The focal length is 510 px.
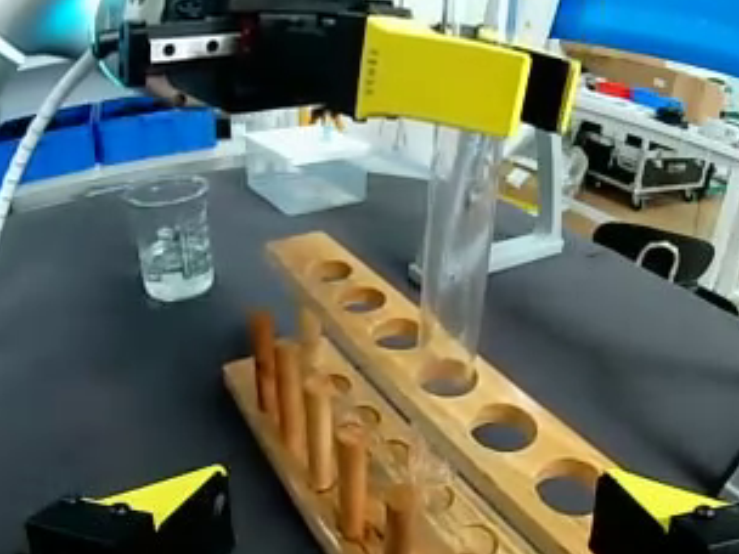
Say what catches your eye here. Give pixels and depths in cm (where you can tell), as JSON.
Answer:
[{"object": "beaker", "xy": [168, 239]}, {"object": "tube", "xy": [463, 190], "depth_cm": 14.0}]

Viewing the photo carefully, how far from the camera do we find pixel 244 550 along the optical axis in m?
0.197

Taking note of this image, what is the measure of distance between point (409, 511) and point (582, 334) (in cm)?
25.7

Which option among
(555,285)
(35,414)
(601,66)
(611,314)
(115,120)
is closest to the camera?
(35,414)

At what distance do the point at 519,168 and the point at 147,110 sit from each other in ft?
5.302

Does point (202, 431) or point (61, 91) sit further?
point (202, 431)

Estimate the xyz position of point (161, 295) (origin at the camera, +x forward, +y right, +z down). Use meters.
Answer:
(0.376, -0.162, 0.013)

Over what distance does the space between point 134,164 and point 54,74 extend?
0.777 metres

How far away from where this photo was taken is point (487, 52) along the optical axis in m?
0.106

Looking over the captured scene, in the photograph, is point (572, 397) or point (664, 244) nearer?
point (572, 397)

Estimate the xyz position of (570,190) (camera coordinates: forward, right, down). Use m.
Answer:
(2.894, 1.197, -0.530)

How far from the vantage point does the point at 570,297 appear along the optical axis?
1.304ft

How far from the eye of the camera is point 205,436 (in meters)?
0.259

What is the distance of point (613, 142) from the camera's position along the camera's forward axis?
292.6 cm

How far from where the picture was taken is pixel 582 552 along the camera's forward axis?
0.111 m

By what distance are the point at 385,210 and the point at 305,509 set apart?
0.394 meters

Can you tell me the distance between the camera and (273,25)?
150 mm

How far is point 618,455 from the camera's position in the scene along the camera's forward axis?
0.804 ft
